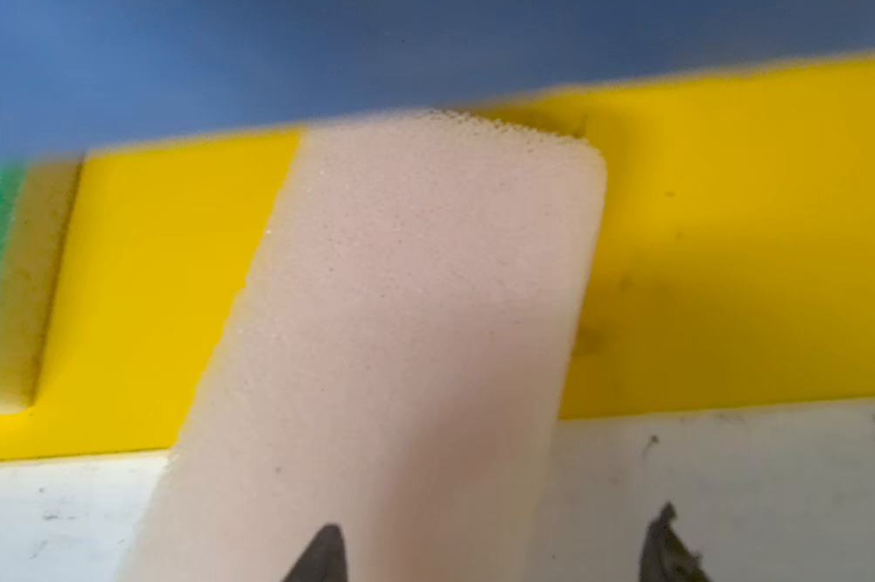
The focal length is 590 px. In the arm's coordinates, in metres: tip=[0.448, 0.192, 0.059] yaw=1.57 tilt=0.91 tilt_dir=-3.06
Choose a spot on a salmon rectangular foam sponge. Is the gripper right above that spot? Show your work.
Salmon rectangular foam sponge: pixel (376, 405)
Spot straight below the gripper: (495, 548)
Gap right in the picture ≈ -0.022 m
Gap up in the picture ≈ 0.023 m
Picture right, in the arm's axes = (cos(yaw), sin(yaw)) = (cos(1.57), sin(1.57)) = (0.001, 1.000)
Picture up, in the arm's axes = (-sin(yaw), cos(yaw)) = (-1.000, 0.001)
Move = gap right × picture right + gap up × picture up = -0.022 × (0.001, 1.000) + 0.023 × (-1.000, 0.001) = (-0.023, -0.022) m
Target = tip + move = (0.448, 0.192) + (-0.023, -0.022) = (0.425, 0.170) m
Distance to move = √((-0.023)² + (-0.022)²) = 0.032 m
Lined up (within 0.02 m)? 0.032 ≥ 0.02, so no
